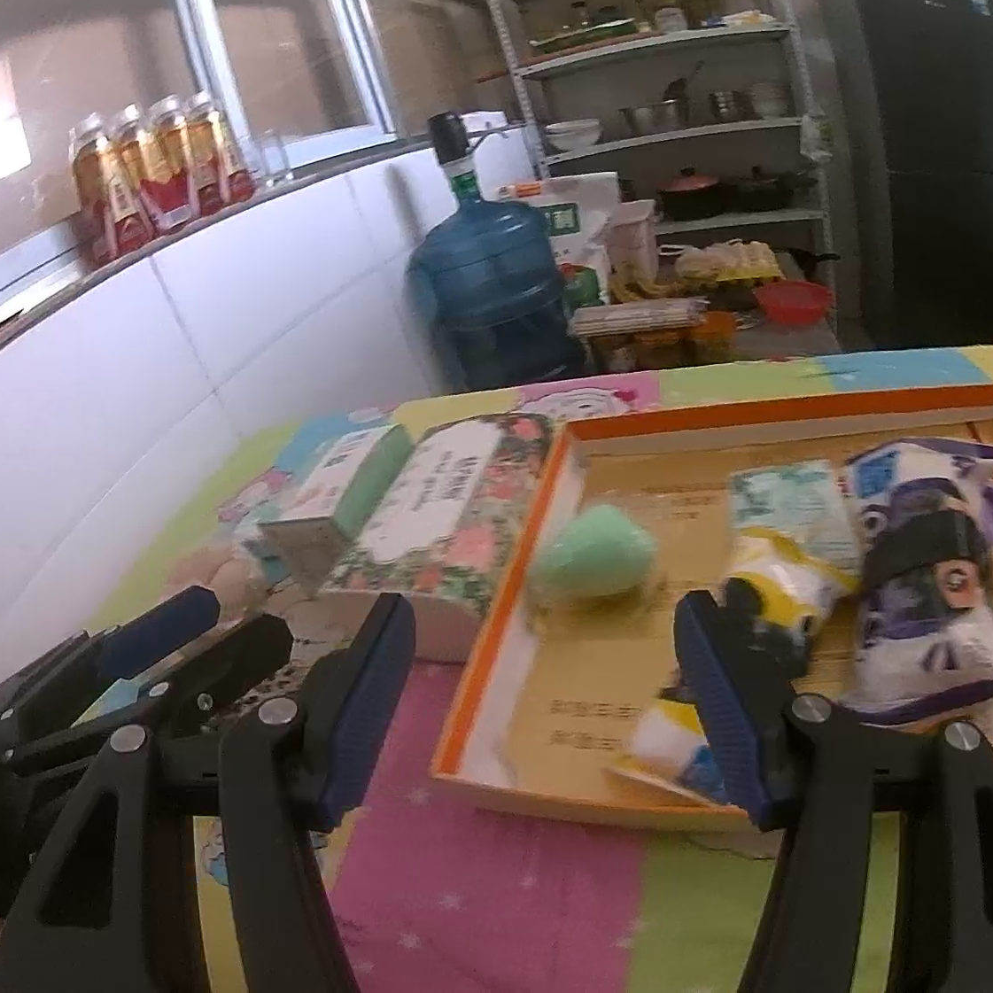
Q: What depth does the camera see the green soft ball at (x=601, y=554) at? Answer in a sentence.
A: Seen from the camera, the green soft ball at (x=601, y=554) lies at a depth of 23 centimeters.
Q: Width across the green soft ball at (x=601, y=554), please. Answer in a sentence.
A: A gripper closing on the green soft ball at (x=601, y=554) needs an opening of about 5 centimeters.
